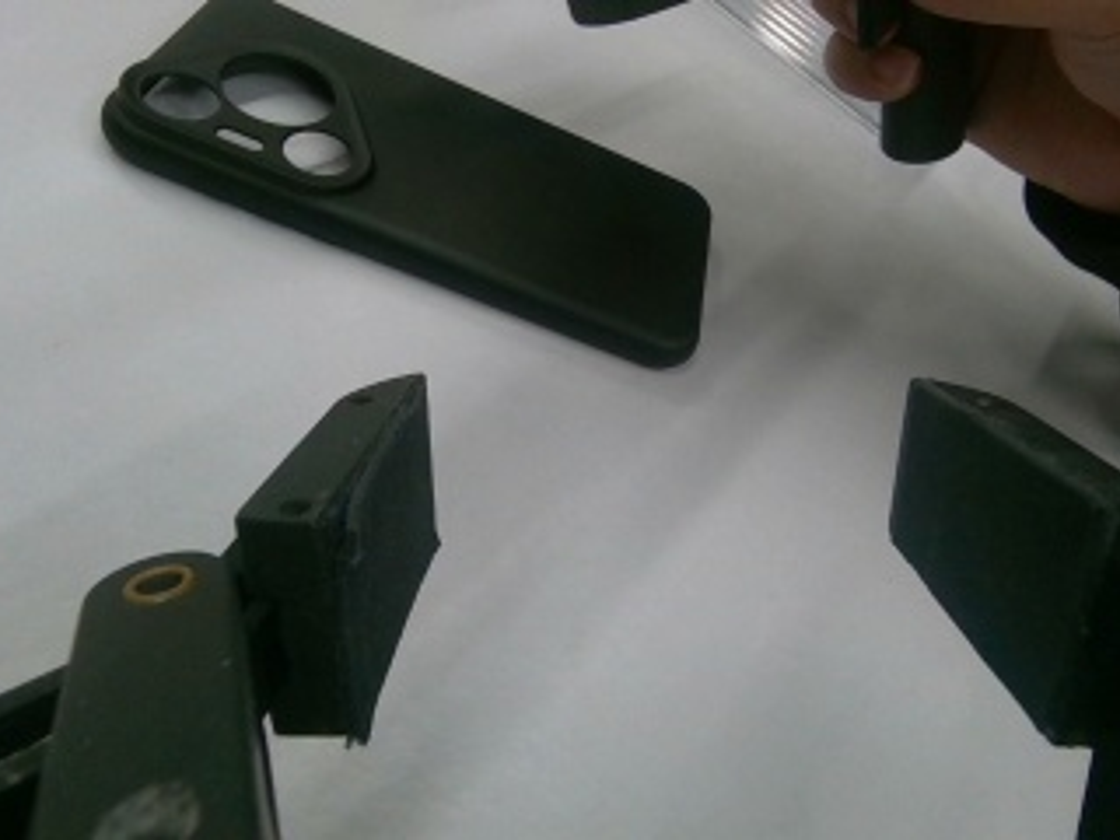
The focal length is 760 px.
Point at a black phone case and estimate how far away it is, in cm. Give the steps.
Location: (481, 201)
Edges: (147, 60), (700, 288)
Size in pixels = sqrt((700 - 147)**2 + (288 - 60)**2) = 598 px
Physical size ~ 15.9 cm
Depth = focal length * physical size / size in pixels = 760 * 15.9 / 598 = 20.2 cm
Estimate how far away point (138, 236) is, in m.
0.178
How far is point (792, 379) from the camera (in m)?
0.234
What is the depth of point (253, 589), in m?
0.071
